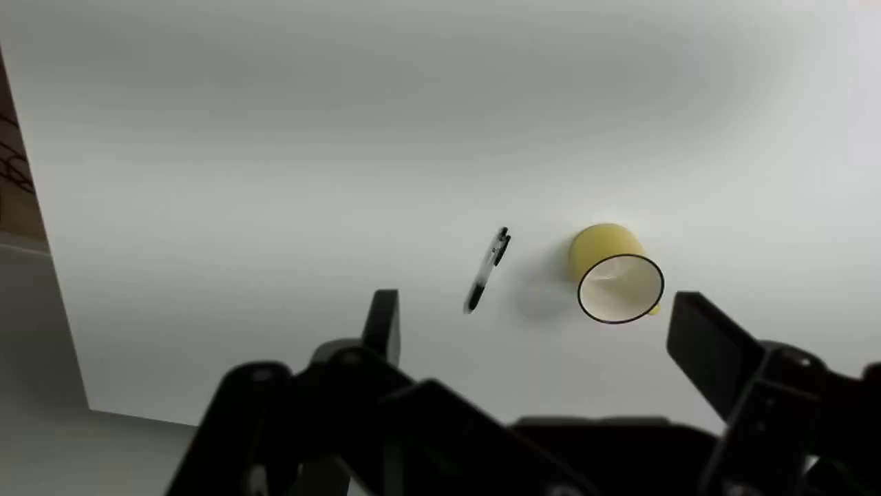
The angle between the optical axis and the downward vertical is 32 deg.
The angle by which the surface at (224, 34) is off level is 0 deg.
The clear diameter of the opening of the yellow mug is 8.4cm.
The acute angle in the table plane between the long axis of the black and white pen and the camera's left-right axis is 70 deg.
